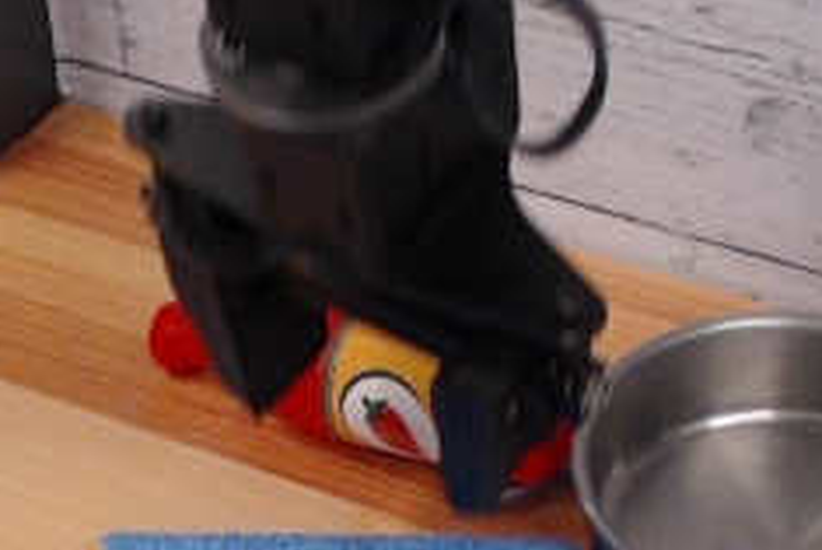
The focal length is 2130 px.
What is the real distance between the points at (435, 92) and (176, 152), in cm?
6.0
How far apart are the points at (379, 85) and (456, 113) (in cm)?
3.4
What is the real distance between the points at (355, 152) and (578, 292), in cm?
4.8
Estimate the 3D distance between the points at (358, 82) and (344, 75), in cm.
0.3
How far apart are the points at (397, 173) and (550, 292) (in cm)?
3.4
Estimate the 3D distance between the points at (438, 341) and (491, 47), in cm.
5.5
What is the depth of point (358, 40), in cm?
33.0
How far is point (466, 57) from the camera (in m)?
0.364
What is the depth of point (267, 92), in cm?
34.1
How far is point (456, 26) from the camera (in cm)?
35.6
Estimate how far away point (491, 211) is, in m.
0.381
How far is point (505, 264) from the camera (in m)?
0.375
